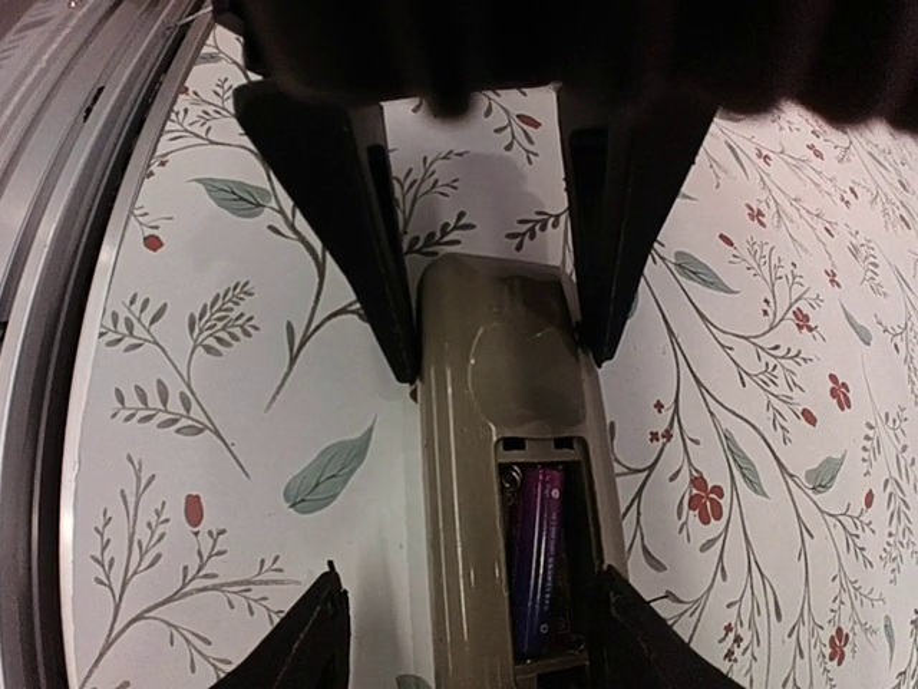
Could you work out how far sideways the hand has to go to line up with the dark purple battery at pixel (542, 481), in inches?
Right by 0.7in.
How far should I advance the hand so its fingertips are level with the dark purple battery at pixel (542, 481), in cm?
2.1cm.
